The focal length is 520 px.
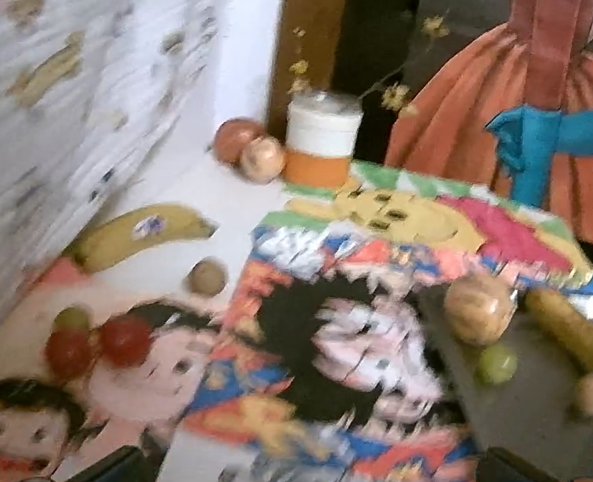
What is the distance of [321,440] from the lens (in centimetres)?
25.6

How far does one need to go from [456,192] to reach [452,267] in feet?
0.777

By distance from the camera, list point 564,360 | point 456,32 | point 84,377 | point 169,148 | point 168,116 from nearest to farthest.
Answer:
1. point 84,377
2. point 564,360
3. point 168,116
4. point 169,148
5. point 456,32

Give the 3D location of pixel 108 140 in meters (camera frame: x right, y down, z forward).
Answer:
(-0.140, -0.079, 0.369)

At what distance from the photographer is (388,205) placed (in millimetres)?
594

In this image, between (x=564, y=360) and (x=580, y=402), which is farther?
(x=564, y=360)

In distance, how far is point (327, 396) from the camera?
29.0cm

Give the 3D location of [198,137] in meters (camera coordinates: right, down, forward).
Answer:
(-0.121, -0.130, 0.630)

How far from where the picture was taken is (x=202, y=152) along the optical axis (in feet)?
2.126

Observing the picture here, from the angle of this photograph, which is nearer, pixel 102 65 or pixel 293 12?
pixel 102 65

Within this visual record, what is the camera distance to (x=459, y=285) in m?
0.358

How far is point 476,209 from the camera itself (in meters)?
0.620

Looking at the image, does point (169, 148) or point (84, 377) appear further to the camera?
point (169, 148)

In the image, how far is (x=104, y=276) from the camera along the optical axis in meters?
0.369

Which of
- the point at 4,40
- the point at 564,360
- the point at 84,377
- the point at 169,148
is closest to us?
the point at 4,40

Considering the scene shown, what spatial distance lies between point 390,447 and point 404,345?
0.333ft

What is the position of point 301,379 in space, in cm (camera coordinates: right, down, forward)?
(0.3, 8.2, 30.1)

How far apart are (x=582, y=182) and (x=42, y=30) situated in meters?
0.901

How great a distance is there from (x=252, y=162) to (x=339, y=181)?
10.4 cm

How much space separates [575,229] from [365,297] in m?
0.689

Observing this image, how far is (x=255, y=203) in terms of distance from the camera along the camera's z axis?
543mm

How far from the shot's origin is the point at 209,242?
44.8 cm

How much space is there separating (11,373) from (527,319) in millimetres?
390
